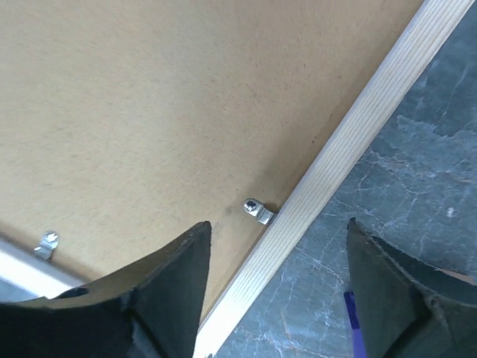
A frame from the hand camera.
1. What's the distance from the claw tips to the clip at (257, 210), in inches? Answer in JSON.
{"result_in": 1.3}
